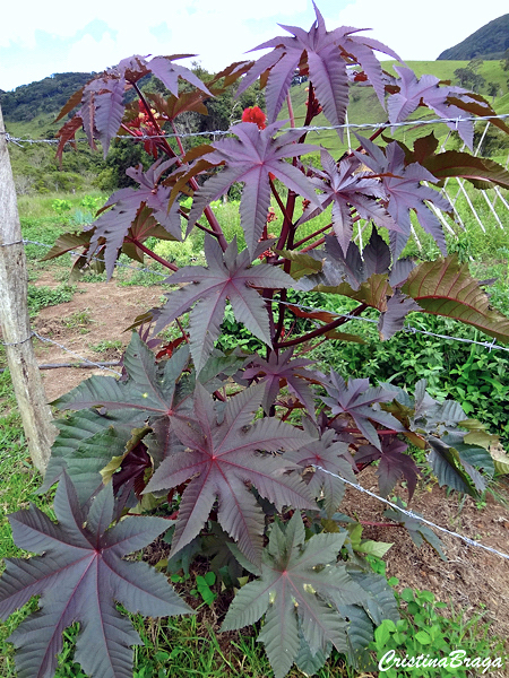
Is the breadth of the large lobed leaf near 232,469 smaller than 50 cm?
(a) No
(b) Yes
(b) Yes
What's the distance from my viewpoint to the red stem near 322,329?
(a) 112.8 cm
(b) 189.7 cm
(a) 112.8 cm
